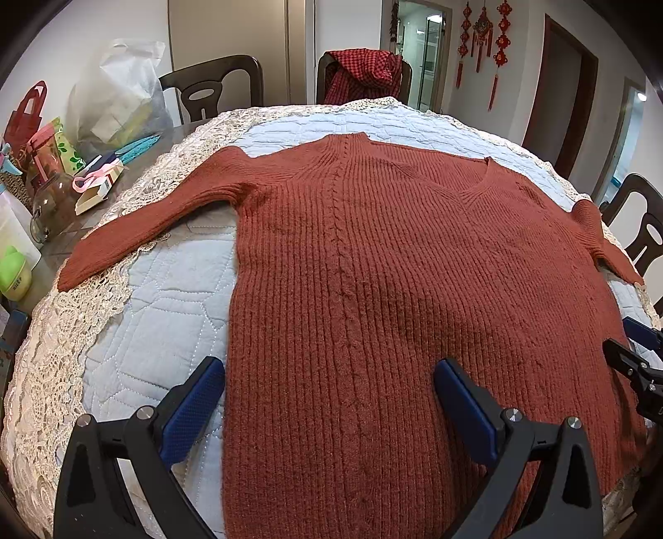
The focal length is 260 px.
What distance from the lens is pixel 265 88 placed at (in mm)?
802

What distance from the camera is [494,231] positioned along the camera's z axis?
17.1 centimetres

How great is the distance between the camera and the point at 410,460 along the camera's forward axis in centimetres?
7.8

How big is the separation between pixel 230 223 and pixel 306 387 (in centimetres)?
13.3

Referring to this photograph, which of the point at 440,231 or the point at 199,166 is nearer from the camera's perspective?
the point at 440,231

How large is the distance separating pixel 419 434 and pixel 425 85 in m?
4.145

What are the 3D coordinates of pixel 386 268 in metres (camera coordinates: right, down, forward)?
(0.032, -0.009, 0.133)

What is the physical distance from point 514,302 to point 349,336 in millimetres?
103

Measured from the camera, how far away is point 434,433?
0.085 metres

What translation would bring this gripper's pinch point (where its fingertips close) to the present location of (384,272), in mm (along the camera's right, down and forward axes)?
(30, -42, 1)

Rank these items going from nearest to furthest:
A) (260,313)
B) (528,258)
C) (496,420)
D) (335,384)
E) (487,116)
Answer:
(496,420)
(335,384)
(260,313)
(528,258)
(487,116)

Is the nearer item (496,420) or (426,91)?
(496,420)

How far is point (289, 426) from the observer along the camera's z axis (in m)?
0.087

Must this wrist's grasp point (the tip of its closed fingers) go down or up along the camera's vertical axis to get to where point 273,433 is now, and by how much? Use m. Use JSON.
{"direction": "down", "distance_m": 0.022}

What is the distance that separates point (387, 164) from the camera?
22.9 centimetres

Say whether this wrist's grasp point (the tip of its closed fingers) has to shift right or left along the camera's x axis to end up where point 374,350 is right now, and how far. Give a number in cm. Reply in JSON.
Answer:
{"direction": "right", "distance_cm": 2.1}

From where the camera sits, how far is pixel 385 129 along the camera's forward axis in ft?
1.117

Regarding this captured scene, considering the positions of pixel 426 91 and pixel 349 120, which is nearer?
pixel 349 120

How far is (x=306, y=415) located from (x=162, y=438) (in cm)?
5.5

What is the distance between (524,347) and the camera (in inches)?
4.06

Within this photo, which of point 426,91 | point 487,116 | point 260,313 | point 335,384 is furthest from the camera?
point 426,91

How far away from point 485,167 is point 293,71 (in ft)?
3.067

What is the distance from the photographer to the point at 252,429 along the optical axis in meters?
0.085

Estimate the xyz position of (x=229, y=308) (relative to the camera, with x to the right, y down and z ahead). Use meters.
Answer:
(-0.049, 0.011, 0.122)

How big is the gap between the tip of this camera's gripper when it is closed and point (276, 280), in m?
0.046

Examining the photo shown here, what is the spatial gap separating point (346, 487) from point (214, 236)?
0.168m

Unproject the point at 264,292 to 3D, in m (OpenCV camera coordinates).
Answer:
(-0.032, 0.004, 0.126)
